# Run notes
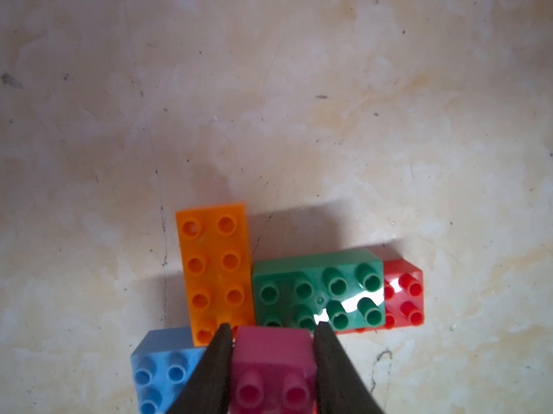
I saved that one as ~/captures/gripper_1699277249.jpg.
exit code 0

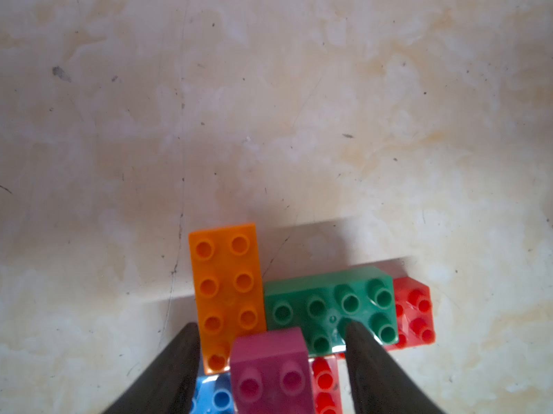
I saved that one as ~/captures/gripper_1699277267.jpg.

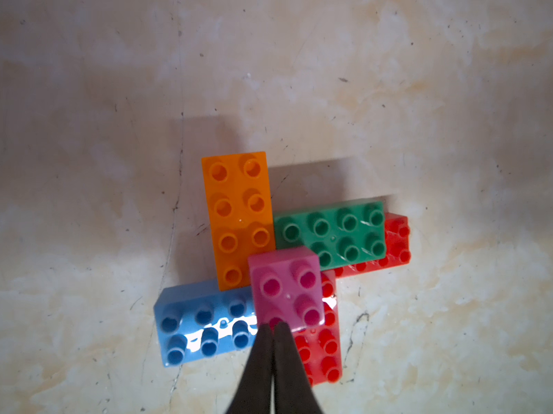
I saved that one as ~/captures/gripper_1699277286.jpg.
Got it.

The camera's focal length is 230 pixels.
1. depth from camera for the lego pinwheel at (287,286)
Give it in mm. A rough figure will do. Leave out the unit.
101
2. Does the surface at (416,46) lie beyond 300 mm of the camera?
no
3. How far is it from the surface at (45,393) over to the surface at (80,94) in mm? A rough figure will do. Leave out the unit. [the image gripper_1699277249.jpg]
185
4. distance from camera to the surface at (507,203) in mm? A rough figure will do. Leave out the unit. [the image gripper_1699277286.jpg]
201
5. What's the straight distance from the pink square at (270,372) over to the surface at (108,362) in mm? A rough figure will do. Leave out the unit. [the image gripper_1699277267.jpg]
119
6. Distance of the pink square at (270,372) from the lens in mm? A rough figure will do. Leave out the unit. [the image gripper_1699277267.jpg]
88
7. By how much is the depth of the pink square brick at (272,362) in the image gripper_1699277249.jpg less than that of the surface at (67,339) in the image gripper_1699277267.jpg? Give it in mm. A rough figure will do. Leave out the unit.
64
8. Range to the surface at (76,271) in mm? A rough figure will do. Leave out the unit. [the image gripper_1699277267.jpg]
139
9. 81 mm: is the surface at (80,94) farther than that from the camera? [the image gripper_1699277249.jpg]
yes
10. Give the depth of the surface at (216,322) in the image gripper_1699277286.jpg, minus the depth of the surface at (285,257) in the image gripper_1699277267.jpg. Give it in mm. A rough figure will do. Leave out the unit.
-32
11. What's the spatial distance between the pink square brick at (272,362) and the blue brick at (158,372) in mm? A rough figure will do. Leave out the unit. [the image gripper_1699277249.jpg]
76
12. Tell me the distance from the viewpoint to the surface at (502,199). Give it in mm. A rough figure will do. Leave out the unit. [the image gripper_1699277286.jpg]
200
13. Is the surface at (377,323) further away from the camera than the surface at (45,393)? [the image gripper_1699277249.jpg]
no
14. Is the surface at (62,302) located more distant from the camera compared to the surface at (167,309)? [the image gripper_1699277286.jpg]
yes
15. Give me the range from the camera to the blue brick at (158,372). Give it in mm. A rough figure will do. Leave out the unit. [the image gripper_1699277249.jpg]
115
